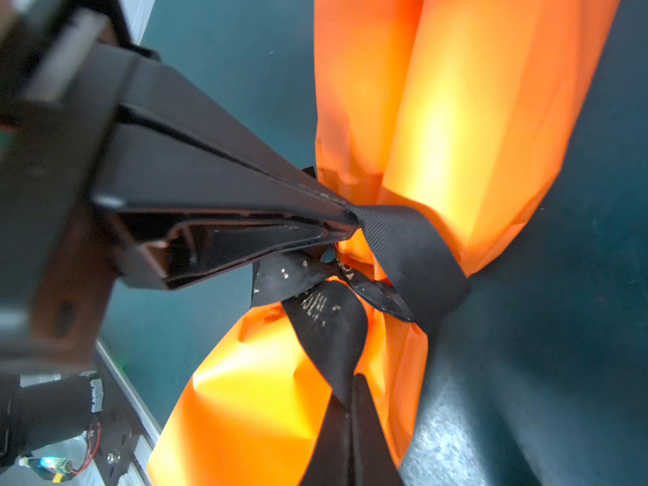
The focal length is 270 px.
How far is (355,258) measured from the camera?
13.8 centimetres

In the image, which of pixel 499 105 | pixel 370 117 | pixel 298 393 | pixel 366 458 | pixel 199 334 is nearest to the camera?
pixel 366 458

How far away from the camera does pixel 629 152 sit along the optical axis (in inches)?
5.26

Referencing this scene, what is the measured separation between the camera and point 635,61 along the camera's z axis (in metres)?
0.137

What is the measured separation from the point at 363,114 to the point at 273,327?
0.362ft

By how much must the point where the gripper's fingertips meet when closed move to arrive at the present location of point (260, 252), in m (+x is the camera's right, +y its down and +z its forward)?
(-0.031, -0.045, 0.015)

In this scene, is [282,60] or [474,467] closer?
[474,467]

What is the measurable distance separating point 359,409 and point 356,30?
0.438ft

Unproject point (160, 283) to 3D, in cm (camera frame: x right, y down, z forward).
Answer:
(-5.7, 1.3, 10.0)

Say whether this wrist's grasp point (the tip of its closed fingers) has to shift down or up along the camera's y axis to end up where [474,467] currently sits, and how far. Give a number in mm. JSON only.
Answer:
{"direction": "down", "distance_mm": 71}

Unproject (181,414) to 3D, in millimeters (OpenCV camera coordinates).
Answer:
(-70, 79, 142)

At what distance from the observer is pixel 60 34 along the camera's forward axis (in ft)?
0.225

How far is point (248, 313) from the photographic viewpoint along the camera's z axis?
0.523 feet

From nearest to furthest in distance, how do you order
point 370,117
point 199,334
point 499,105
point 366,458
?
point 366,458 < point 499,105 < point 370,117 < point 199,334

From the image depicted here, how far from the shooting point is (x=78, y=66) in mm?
66

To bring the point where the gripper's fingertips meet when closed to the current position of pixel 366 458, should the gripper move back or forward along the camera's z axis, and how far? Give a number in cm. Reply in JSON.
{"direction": "back", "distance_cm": 2.9}

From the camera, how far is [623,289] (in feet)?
0.419

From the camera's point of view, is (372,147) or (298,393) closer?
(372,147)

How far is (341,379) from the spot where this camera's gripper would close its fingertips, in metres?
0.008

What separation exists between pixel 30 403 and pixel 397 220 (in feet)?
1.341

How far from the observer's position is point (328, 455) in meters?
0.068

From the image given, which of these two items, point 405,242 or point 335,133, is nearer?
point 405,242

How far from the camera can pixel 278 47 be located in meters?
0.307

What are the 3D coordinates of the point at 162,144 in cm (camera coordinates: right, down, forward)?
(-3.9, -2.2, 6.8)

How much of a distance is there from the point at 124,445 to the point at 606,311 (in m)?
0.437

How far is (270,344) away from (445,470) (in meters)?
0.125

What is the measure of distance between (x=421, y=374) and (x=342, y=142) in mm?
128
